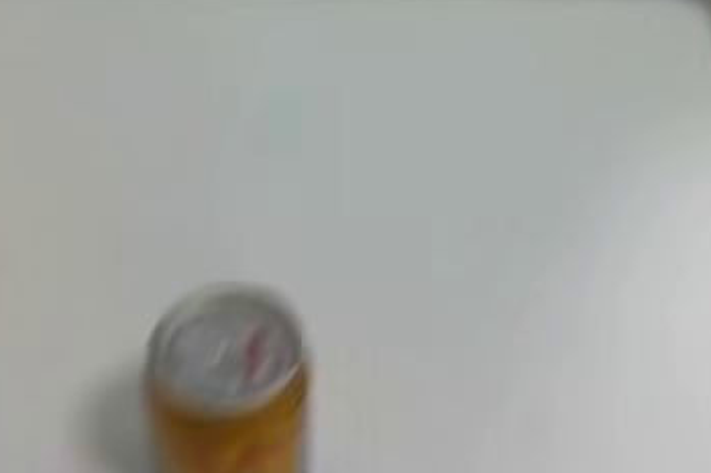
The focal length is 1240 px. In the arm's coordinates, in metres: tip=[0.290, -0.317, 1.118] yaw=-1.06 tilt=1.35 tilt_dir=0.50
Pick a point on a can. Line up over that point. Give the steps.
Can: pixel (225, 353)
Where the gripper would land: below the picture
Gap right in the picture ≈ -0.053 m
Gap up in the picture ≈ 0.242 m
Picture right, in the arm's axes = (cos(yaw), sin(yaw)) = (cos(-1.06), sin(-1.06)) = (0.489, -0.872)
Picture up, in the arm's axes = (-sin(yaw), cos(yaw)) = (0.872, 0.489)
Move = gap right × picture right + gap up × picture up = -0.053 × (0.489, -0.872) + 0.242 × (0.872, 0.489) = (0.185, 0.165) m
Goal = tip + move = (0.290, -0.317) + (0.185, 0.165) = (0.475, -0.152) m
Length of the move = √(0.185² + 0.165²) = 0.248 m
Lined up to begin with (within 0.02 m)? 0.248 ≥ 0.02, so no
